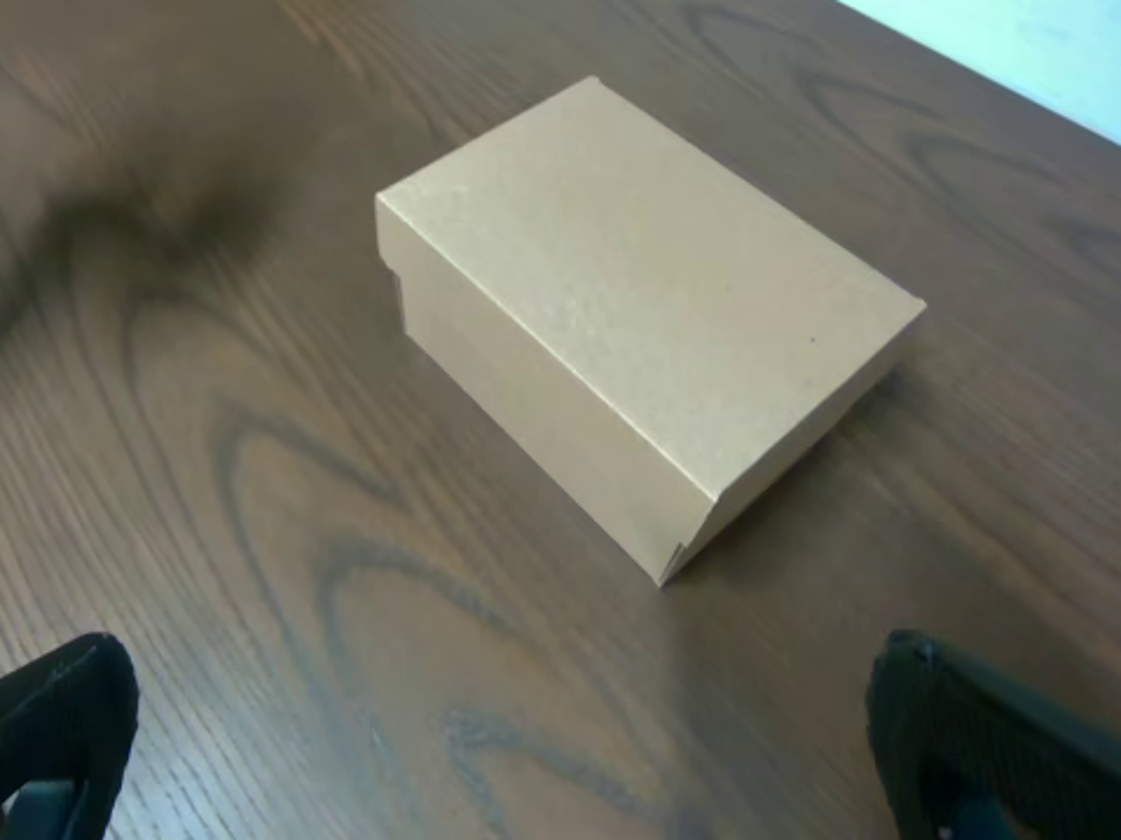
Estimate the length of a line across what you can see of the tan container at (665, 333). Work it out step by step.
Real size: about 15.5 cm
Opposite edges: (496, 418), (736, 178)
Size in the image = sqrt((736 - 496)^2 + (418 - 178)^2) = 339 px
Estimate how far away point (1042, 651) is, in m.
0.330
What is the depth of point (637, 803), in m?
0.301
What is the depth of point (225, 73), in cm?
54.6
